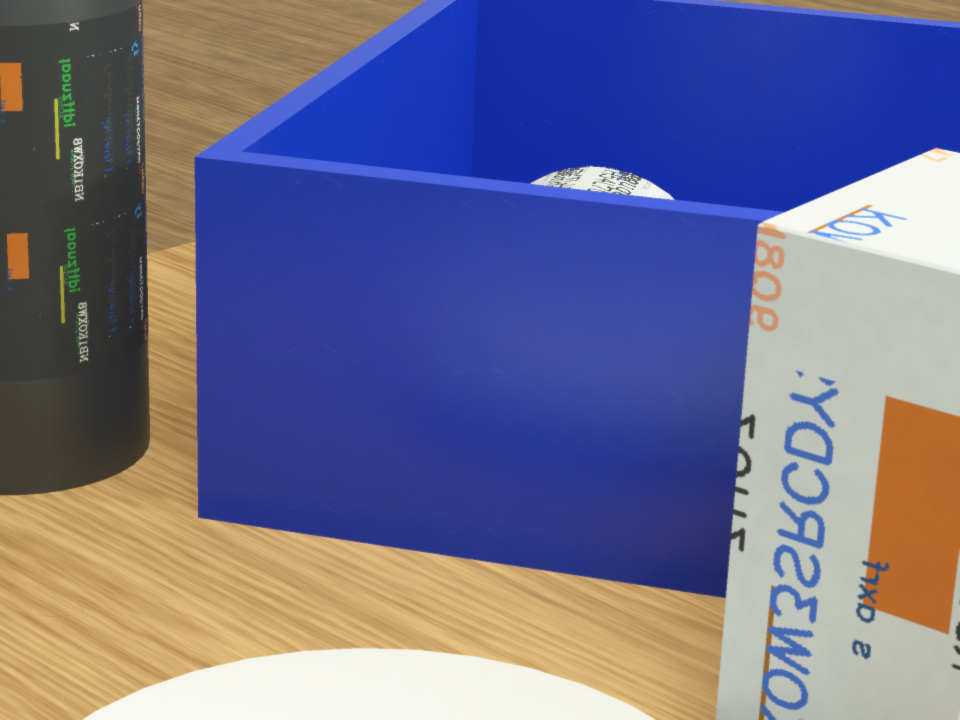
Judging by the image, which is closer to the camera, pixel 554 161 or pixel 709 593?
pixel 709 593

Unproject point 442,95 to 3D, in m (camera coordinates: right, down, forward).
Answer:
(-0.015, -0.107, 0.893)

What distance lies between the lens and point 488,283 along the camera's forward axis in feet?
2.152

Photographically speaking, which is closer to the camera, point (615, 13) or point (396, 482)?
point (396, 482)

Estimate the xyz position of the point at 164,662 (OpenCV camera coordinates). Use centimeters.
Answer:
(-8.9, 8.5, 62.1)

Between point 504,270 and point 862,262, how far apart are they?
0.169m

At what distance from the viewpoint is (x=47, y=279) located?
69.8 centimetres

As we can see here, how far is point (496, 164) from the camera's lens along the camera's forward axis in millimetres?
951

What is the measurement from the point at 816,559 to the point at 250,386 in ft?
0.725

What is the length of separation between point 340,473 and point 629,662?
4.60 inches

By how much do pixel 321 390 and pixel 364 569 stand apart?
0.186ft

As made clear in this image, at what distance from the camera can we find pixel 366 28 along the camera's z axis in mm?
4269

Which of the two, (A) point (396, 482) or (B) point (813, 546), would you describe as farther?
(A) point (396, 482)

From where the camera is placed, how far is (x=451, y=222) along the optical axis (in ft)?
2.141

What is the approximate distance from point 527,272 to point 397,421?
0.066 meters

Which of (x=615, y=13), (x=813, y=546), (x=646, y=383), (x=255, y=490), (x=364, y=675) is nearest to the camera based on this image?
(x=813, y=546)

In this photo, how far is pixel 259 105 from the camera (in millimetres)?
3694

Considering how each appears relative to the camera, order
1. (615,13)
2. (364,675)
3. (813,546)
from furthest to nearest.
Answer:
1. (615,13)
2. (364,675)
3. (813,546)

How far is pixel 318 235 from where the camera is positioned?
2.182 feet

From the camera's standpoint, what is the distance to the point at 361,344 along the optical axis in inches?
26.53

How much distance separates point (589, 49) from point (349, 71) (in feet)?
0.579

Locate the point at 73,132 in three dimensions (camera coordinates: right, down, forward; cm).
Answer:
(-12.6, -7.1, 68.6)

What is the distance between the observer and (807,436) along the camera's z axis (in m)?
0.526
